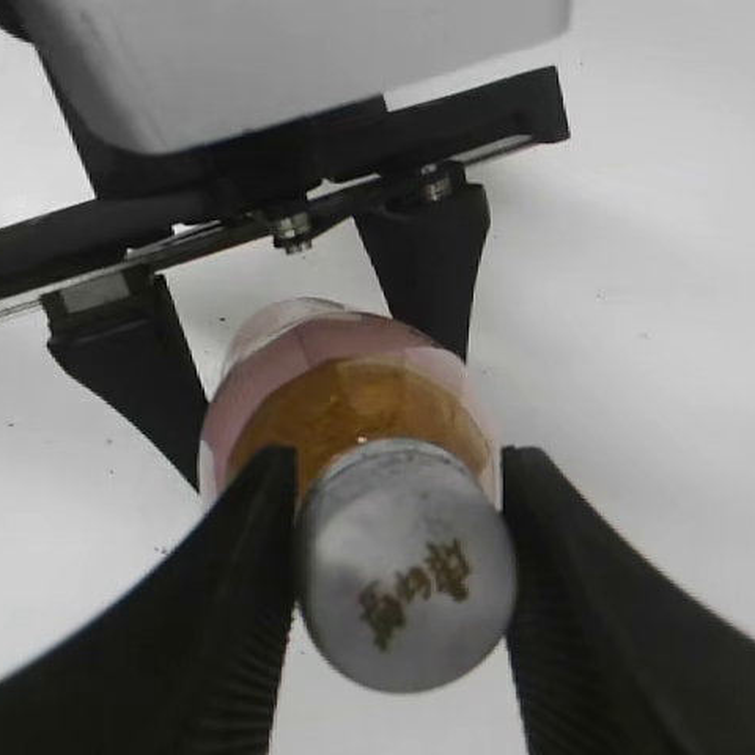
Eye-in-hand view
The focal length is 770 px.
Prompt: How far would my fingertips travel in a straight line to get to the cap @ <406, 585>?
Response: 25 mm

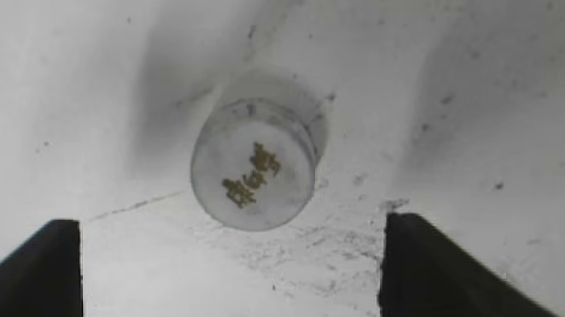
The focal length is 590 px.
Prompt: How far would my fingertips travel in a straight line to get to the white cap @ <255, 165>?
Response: 26 mm

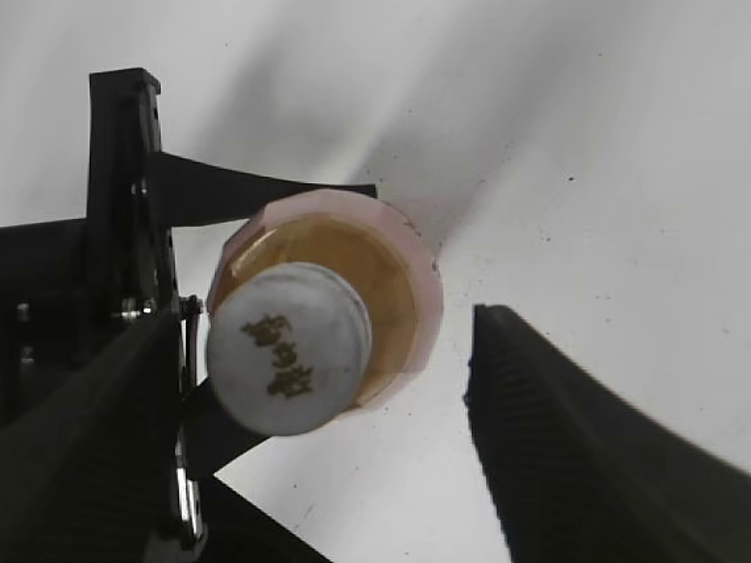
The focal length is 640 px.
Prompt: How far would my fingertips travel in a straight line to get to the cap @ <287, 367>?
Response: 12 mm

